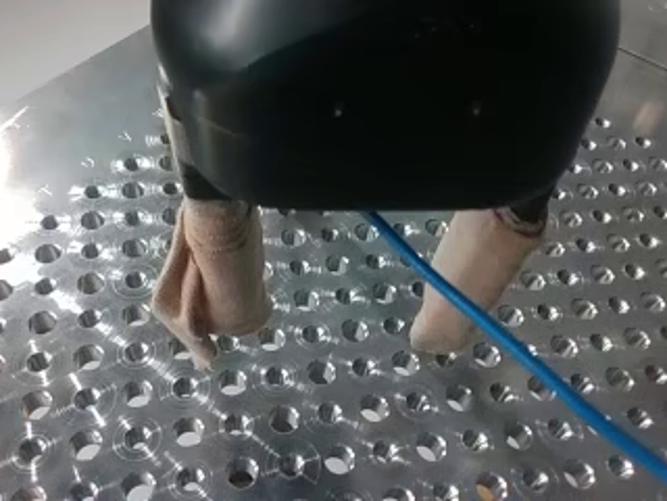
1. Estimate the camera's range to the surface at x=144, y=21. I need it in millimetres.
310 millimetres
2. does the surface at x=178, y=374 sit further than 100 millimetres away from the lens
yep
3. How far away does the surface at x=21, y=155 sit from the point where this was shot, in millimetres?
244 millimetres
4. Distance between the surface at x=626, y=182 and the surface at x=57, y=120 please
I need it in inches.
9.5 inches
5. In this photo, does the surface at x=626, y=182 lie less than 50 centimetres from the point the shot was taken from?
yep
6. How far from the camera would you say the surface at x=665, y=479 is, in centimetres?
18.9 centimetres
